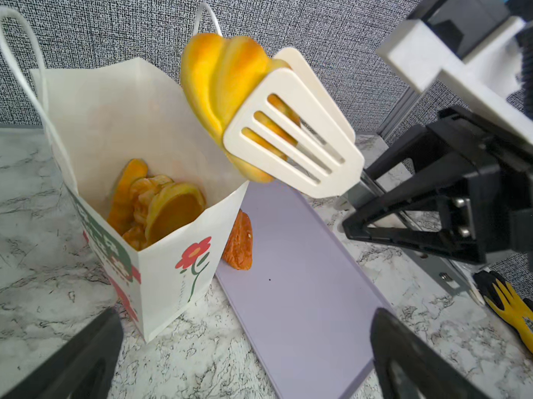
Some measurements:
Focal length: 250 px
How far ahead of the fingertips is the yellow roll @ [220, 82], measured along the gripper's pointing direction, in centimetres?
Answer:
8.4
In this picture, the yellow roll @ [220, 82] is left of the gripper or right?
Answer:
left
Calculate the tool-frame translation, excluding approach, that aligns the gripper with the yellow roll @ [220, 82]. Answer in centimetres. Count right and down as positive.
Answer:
[-1.1, -6.9]
